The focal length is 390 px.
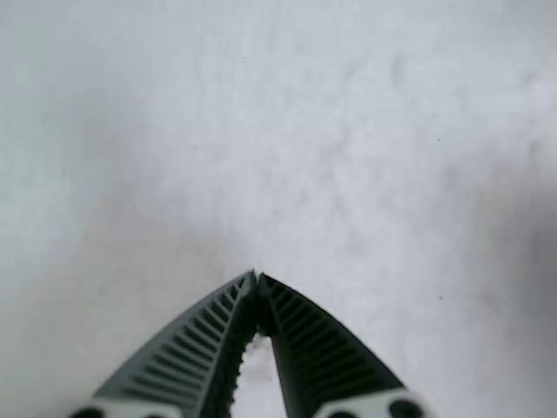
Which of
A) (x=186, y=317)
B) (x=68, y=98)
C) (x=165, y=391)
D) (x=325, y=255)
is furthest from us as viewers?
(x=68, y=98)

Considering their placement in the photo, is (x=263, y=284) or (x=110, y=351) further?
(x=110, y=351)

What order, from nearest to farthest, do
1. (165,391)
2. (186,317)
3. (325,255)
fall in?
(165,391)
(186,317)
(325,255)

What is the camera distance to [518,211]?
153 mm

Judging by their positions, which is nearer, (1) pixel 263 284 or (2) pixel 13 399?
(1) pixel 263 284

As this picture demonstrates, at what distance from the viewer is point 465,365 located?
147 mm

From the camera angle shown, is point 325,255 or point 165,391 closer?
point 165,391

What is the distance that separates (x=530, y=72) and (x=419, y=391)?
135 millimetres

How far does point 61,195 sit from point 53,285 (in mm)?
41

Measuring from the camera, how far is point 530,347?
144mm

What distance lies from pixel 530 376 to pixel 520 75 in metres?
0.118

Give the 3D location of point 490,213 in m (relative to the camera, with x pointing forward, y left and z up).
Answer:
(0.154, -0.083, -0.002)

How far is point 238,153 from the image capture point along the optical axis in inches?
6.92

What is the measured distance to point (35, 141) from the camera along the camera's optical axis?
0.194 metres

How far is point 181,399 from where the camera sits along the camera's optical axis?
7.8 cm

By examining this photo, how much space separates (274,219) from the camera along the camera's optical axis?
6.61 inches

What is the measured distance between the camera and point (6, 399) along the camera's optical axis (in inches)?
6.75

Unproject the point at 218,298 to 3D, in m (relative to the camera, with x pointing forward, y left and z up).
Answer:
(0.117, 0.018, -0.026)

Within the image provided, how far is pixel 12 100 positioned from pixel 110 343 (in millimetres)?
133

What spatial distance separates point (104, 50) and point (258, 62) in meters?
0.080

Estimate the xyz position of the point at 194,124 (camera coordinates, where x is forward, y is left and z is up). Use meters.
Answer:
(0.182, 0.039, 0.039)

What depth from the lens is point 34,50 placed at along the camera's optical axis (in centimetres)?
20.4

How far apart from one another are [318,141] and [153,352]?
4.38 inches
